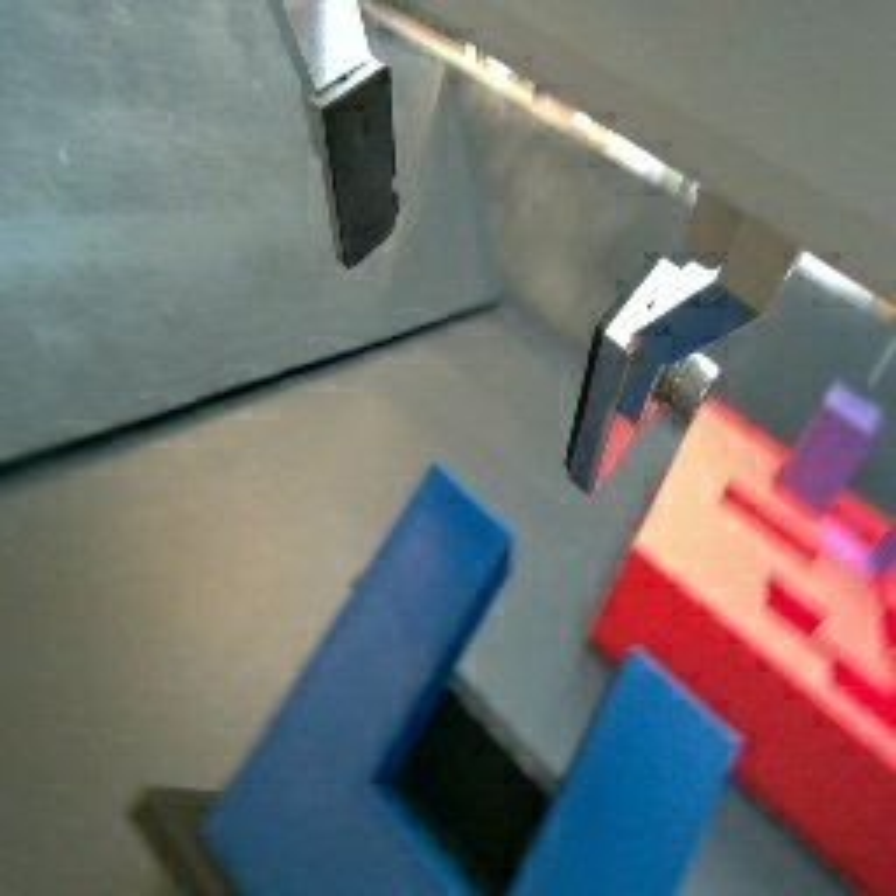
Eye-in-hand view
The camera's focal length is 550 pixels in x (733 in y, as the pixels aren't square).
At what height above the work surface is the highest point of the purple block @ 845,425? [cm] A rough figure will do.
11 cm
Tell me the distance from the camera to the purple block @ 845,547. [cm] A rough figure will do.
37 cm
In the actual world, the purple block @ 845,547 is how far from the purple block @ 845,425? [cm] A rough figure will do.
7 cm
